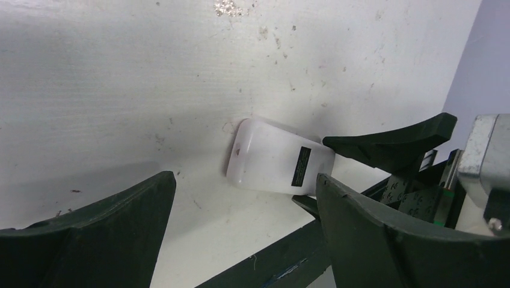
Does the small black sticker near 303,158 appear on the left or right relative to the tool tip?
right
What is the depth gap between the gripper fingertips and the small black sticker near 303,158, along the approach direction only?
~6.4 centimetres
